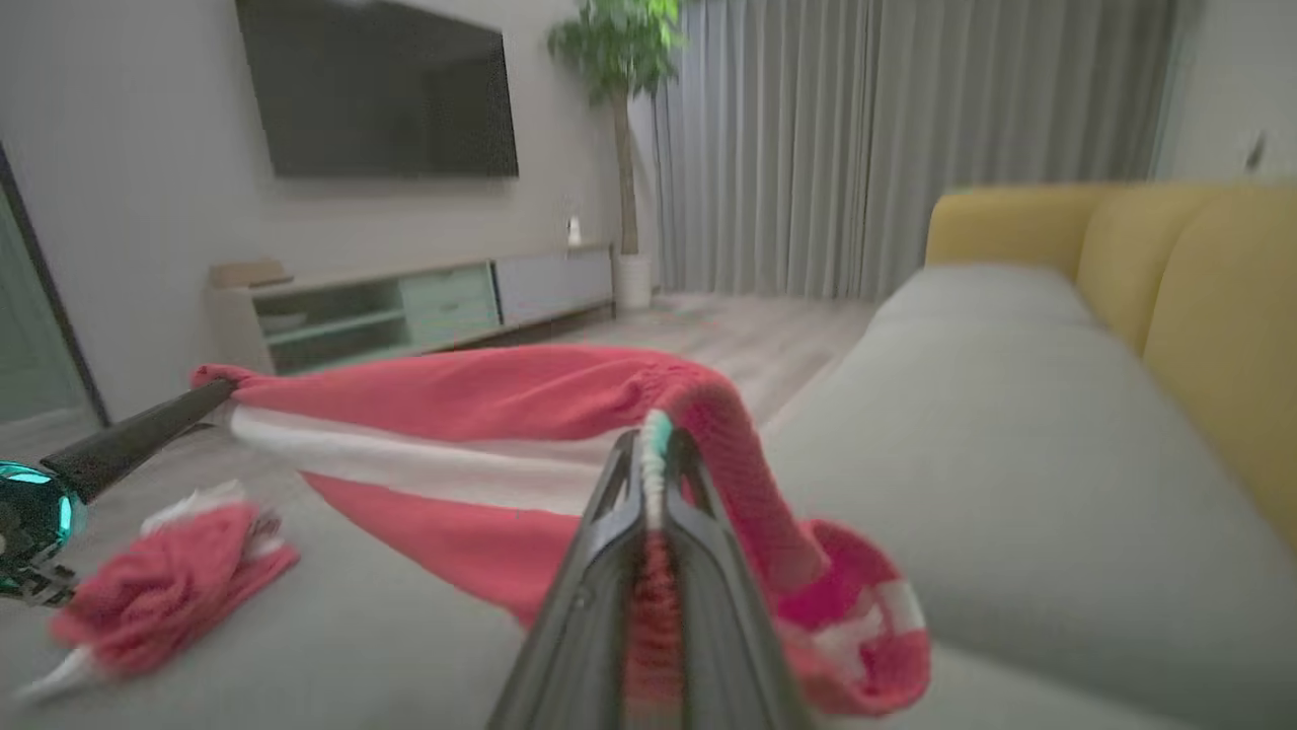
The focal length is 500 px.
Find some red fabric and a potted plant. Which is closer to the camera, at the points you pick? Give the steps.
Red fabric: at (164, 591), depth ≈ 35.6 cm
Potted plant: at (619, 39), depth ≈ 286.5 cm
Compare the depths: 35.6 < 286.5
Closer: red fabric
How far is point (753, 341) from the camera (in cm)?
252.8
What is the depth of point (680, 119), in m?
3.654
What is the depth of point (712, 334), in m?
2.701
